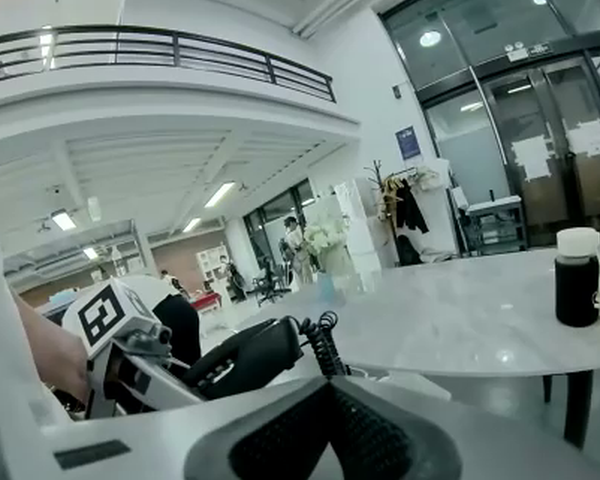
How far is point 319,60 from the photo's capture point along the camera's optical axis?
362.7 cm

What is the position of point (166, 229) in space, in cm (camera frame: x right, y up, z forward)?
(-292.1, 26.0, 472.4)

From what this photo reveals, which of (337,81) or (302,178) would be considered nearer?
(337,81)

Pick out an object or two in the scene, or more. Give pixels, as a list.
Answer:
- coiled cord [320,340]

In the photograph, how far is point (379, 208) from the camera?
3.066 meters

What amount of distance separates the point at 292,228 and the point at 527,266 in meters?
3.525

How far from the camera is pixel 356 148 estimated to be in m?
3.508

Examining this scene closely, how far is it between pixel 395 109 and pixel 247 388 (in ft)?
12.255

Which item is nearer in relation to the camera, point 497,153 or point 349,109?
point 497,153

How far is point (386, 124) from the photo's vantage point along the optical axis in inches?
121.15

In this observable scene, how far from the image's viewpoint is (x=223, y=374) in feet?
0.663

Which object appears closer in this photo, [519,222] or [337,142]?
[519,222]

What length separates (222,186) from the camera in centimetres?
373.1

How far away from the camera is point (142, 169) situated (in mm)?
2786

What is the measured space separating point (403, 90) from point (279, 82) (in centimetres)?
176.9

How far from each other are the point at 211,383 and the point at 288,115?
3006 mm

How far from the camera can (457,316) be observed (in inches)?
15.77

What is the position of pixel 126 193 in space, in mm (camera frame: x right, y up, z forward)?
(-2707, 750, 3154)
